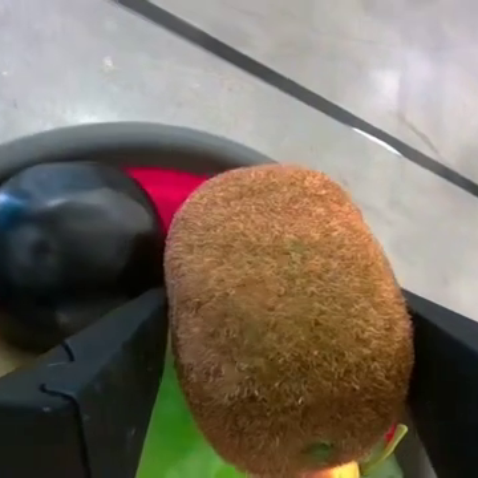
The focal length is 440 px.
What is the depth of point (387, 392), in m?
0.08
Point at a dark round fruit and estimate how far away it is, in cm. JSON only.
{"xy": [67, 240], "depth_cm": 11.1}
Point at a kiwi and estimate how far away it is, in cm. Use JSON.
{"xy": [294, 349], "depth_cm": 8.0}
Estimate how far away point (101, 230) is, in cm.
11.3
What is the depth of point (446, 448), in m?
0.08
